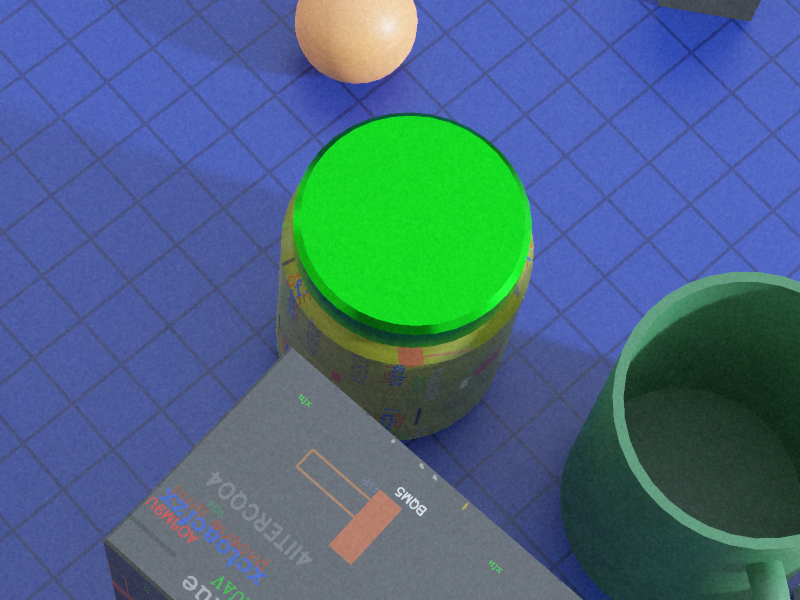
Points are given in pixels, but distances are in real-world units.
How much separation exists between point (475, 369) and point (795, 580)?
0.423ft

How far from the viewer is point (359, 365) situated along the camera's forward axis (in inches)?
24.91

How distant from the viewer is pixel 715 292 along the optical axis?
24.55 inches

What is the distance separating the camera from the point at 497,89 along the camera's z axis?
29.34 inches

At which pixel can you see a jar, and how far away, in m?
(405, 268), 0.613 m

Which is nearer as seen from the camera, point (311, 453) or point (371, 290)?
point (311, 453)

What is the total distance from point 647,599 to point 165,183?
0.205 m

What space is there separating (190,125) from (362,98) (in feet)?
0.189

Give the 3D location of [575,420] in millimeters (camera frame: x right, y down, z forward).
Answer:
(56, 38, 708)

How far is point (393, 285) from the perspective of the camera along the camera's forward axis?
0.611 meters

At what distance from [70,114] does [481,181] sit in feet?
0.562

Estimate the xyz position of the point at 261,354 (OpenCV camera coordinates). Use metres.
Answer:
(-0.044, 0.017, 0.708)

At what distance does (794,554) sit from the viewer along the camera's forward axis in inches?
23.79

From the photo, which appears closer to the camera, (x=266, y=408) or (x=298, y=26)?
(x=266, y=408)

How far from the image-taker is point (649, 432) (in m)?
0.704

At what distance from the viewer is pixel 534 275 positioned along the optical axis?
724mm

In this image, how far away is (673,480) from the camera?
69.9 cm
